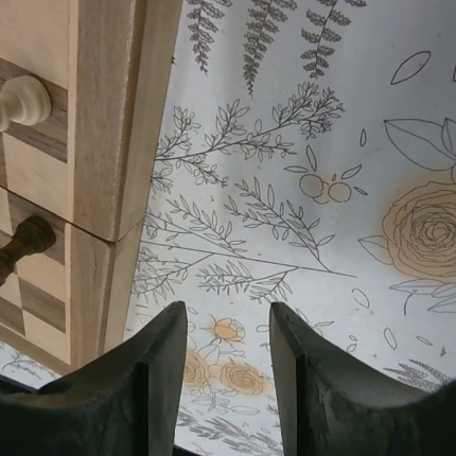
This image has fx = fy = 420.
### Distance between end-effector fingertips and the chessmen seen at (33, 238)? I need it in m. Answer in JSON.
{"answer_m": 0.094}

